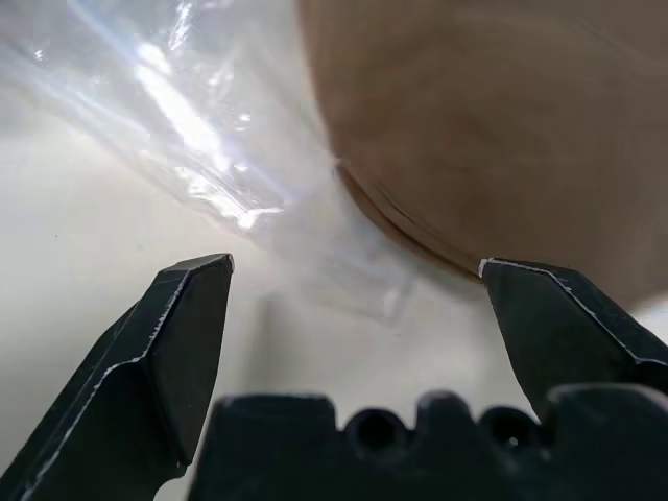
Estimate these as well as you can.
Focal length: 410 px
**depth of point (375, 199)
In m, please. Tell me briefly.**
Approximately 0.137m.

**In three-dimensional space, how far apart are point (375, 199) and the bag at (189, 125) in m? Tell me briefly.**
The distance is about 0.068m.

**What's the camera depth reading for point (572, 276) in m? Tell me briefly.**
About 0.074m.

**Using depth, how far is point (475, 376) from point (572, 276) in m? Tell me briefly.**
Roughly 0.063m in a straight line.

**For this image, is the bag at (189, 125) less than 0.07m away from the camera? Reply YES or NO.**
NO

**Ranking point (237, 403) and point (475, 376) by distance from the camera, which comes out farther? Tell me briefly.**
point (475, 376)

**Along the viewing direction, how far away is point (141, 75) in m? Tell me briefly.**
Roughly 0.144m from the viewpoint.

